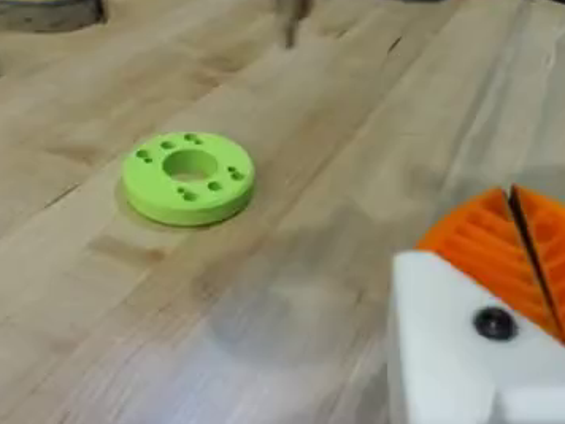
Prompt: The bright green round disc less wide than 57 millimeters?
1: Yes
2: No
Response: 2

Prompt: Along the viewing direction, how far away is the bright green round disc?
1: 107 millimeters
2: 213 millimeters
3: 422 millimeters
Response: 3

